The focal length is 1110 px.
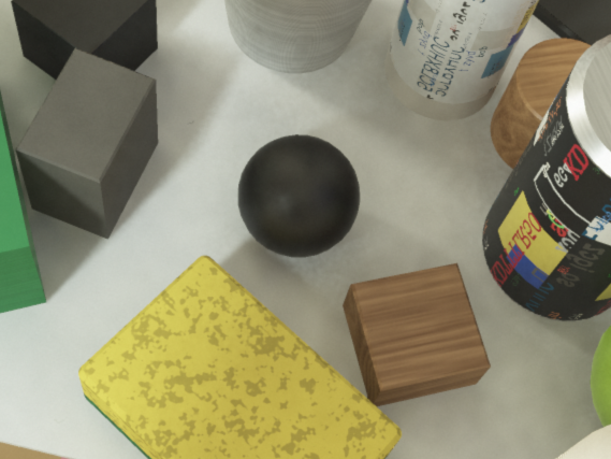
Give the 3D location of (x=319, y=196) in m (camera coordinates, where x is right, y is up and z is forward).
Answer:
(0.005, 0.013, 0.418)

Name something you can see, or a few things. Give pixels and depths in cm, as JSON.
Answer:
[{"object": "block", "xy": [89, 143], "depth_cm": 41.0}, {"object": "sponge", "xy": [233, 395], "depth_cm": 40.0}]

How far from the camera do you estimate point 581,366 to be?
0.450 m

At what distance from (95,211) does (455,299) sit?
144 mm

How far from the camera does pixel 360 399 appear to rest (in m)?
0.404

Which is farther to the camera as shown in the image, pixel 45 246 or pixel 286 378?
pixel 45 246

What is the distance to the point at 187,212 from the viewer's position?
46.0 cm

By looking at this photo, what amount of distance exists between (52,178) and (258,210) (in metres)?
0.078

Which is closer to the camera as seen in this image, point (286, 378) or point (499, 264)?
point (286, 378)

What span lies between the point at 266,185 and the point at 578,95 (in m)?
0.124

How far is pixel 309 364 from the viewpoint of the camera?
407 millimetres

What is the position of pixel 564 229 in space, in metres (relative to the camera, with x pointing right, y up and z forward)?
(0.092, 0.000, 0.391)

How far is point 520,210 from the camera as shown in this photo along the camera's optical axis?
0.413m

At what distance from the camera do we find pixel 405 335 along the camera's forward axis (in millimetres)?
420

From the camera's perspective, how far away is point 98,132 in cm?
41.2

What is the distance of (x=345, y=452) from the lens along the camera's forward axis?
0.395m

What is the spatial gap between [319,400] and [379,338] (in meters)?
0.035
